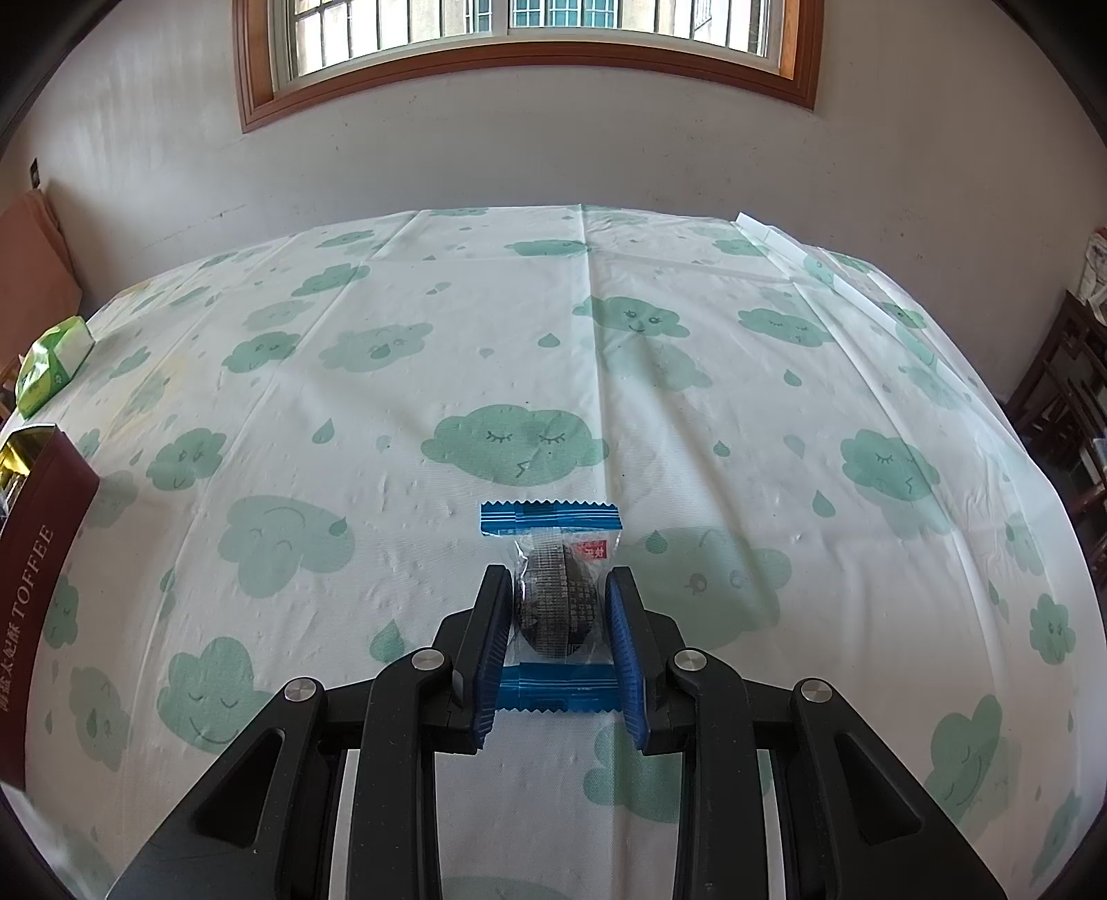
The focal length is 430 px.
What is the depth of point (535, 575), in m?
0.113
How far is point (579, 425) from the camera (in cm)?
17.7
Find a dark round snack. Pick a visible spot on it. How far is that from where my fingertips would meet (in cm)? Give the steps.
Where the fingertips would meet: at (558, 586), depth ≈ 12.9 cm
Dark round snack: at (555, 604), depth ≈ 11.0 cm
Forward = object depth - fingertip depth = 11.0 - 12.9 = -1.9 cm
Right of the fingertips ≈ -0.1 cm
Down from the fingertips ≈ 0.0 cm
Total distance = √(forward² + right² + down²) = √((-1.9)² + (-0.1)² + 0.0²) = 1.9 cm
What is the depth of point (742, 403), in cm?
18.9
